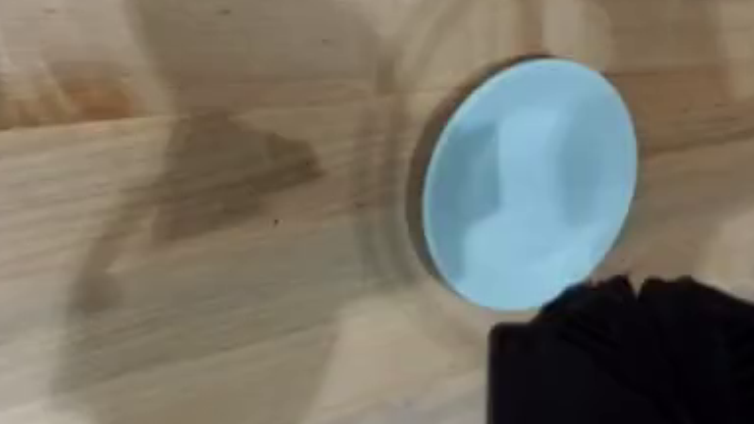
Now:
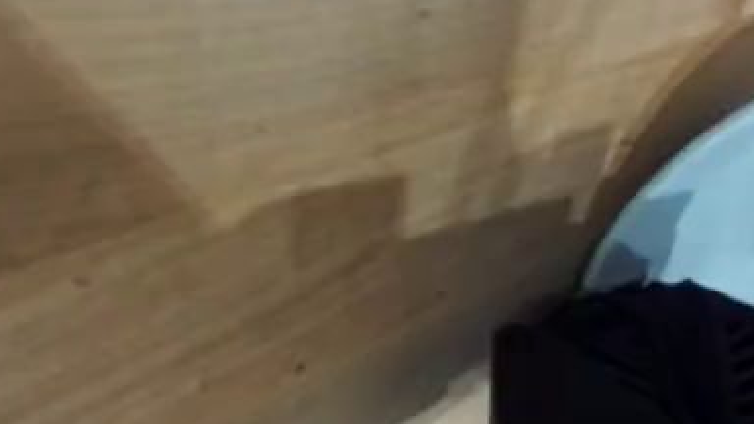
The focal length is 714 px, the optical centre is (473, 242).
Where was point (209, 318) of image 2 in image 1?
[228, 170]
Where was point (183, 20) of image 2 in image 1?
[220, 28]
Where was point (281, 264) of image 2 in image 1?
[263, 151]
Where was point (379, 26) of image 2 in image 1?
[304, 43]
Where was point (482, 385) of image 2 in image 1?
[406, 295]
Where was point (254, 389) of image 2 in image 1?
[250, 225]
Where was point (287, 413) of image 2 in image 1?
[270, 251]
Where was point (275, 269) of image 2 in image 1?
[260, 154]
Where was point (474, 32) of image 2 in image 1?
[354, 54]
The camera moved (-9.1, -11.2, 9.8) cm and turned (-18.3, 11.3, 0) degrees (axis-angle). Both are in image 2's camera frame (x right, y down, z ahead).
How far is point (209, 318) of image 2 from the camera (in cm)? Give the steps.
Match in image 1: (228, 170)
Lens distortion: small
With the camera's turn undone = (228, 170) rotated by (18.3, -11.3, 0) degrees = (22, -98)
Disparity in y = -98 - 318 = -416 px
Pixels from centre = -98 - 242 = -340 px
Depth = (focal length · move down - pixels from centre · move ahead) / disparity = (714 · (-11.2) - (-340) · 9.8) / (-416) = (-7996.8 - (-3332)) / (-416) = -4664.8 / (-416) = 11.2 cm
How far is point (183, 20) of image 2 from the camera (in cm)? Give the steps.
Match in image 1: (220, 28)
Lens distortion: small
With the camera's turn undone = (220, 28) rotated by (18.3, -11.3, 0) degrees = (-20, -302)
Disparity in y = -302 - 20 = -322 px
Pixels from centre = -302 - 242 = -544 px
Depth = (focal length · move down - pixels from centre · move ahead) / disparity = (714 · (-11.2) - (-544) · 9.8) / (-322) = (-7996.8 - (-5331.2)) / (-322) = -2665.6 / (-322) = 8.3 cm
